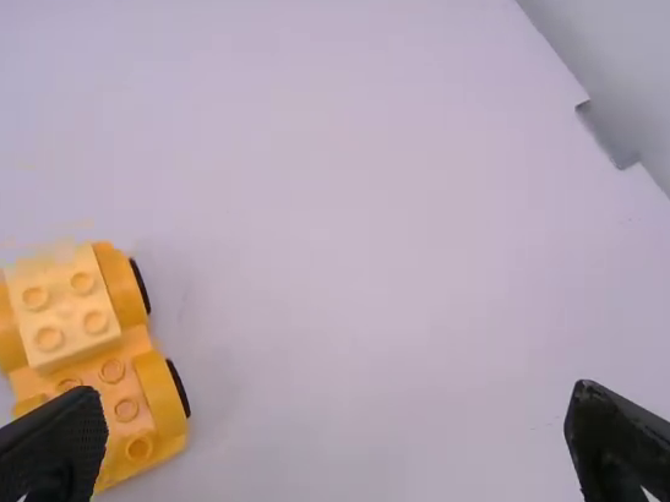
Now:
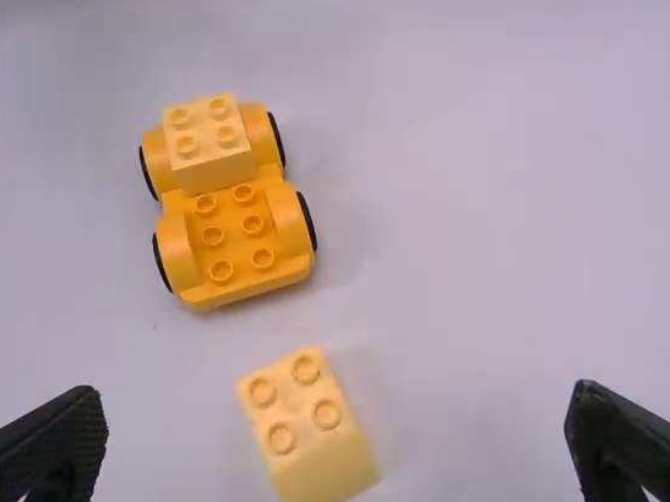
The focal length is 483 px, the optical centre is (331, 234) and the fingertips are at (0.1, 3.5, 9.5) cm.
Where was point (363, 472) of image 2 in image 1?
out of view
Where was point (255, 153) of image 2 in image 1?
[122, 322]
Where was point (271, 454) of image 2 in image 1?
out of view
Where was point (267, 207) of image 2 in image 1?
[139, 384]
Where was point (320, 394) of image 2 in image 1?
out of view
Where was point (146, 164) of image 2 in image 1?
out of view
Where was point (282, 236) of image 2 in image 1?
[156, 418]
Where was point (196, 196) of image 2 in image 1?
[54, 375]
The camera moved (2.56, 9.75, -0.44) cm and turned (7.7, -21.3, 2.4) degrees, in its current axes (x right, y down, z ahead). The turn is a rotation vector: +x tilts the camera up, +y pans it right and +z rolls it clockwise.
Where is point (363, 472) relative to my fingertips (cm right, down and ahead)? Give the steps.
In image 1: out of view, so can't triangulate
Depth by eye ≈ 15.6 cm
Right of the camera = (x − centre x) × depth / focal length = (363 − 331) × 15.6 / 483 = 1.0 cm
Down from the camera = (y − centre y) × depth / focal length = (472 − 234) × 15.6 / 483 = 7.7 cm
From the fingertips = (right, down, depth) − fingertips = (1.0, 7.7, 15.6) − (0.1, 3.5, 9.5) = (0.9, 4.2, 6.1) cm
Would closing now pinch that exact spot? no
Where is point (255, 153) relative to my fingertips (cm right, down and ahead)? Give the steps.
In image 1: (122, 322)
Lens distortion: small
Corrected for the turn = (122, 322) rotated by (-7.7, 21.3, -2.4) degrees = (315, 386)
Disparity in y = 386 − 153 = 233 px
Pixels from centre = 386 − 234 = 152 px
Depth = (focal length × move down − pixels from centre × move ahead) / disparity = (483 × 9.75 − 152 × (-0.44)) / 233 = (4709.25 − (-66.88)) / 233 = 4776.13 / 233 = 20.5 cm
Right of the camera = (x − centre x) × depth / focal length = (255 − 331) × 20.5 / 483 = -3.2 cm
Down from the camera = (y − centre y) × depth / focal length = (153 − 234) × 20.5 / 483 = -3.4 cm
From the fingertips = (right, down, depth) − fingertips = (-3.2, -3.4, 20.5) − (0.1, 3.5, 9.5) = (-3.3, -6.9, 11.0) cm
Would closing now pinch that exact spot? no
